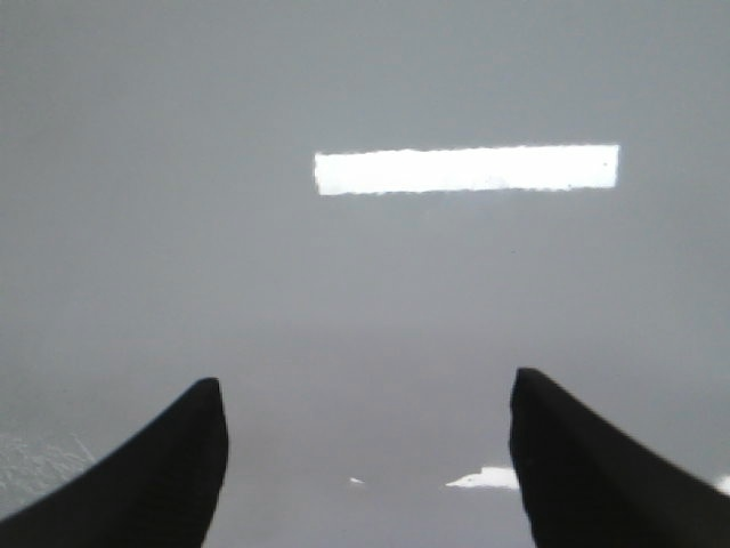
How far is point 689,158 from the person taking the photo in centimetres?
36.9

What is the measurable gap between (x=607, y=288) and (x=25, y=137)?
41.0 cm

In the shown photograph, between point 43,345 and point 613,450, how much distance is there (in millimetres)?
379

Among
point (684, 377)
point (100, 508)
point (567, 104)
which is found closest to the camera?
point (100, 508)

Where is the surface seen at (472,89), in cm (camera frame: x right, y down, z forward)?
(7.1, -11.8, 38.5)

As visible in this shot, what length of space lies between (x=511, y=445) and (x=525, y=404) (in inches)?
0.55

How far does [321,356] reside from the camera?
13.93 inches

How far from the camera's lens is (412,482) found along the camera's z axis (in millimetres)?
336

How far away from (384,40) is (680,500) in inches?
14.75

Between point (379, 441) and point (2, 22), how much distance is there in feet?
1.334

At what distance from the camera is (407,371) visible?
0.350 m

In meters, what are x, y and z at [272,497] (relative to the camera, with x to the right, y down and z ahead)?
(-0.059, 0.141, 0.338)

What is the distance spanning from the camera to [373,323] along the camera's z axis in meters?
0.357

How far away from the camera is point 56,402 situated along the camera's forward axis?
1.181 feet

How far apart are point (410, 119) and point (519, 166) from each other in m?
0.081

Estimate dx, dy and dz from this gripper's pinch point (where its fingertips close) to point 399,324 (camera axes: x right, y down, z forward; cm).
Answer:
(1.9, 0.8, 23.9)

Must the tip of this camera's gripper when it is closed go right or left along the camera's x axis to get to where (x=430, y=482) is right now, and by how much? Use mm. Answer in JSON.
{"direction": "right", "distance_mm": 36}

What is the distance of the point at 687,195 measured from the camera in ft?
1.195

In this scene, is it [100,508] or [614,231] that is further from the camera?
[614,231]

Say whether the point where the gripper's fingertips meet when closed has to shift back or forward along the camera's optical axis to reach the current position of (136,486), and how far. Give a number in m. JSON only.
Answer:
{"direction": "back", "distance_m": 0.042}

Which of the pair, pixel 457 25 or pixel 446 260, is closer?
pixel 446 260

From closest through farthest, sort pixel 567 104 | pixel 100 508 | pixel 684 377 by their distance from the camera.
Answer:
1. pixel 100 508
2. pixel 684 377
3. pixel 567 104

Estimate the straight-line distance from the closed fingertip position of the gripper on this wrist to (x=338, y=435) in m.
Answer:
0.239

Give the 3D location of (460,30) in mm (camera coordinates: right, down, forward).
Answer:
(63, -161, 391)

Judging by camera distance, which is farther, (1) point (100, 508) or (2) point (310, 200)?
(2) point (310, 200)

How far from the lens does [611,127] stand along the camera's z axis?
14.76 inches

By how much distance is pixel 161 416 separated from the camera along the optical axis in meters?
0.094
